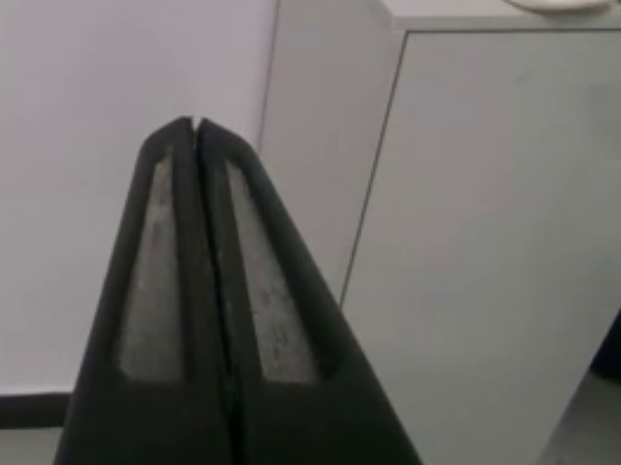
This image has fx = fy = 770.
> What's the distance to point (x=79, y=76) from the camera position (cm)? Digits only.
81.7
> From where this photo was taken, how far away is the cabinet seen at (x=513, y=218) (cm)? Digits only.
69.1
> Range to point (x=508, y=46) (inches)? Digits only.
22.5
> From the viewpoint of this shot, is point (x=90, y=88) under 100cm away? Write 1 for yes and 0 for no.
1
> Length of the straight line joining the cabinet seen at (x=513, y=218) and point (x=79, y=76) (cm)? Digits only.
46.5
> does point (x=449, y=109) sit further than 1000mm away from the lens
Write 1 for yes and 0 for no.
0
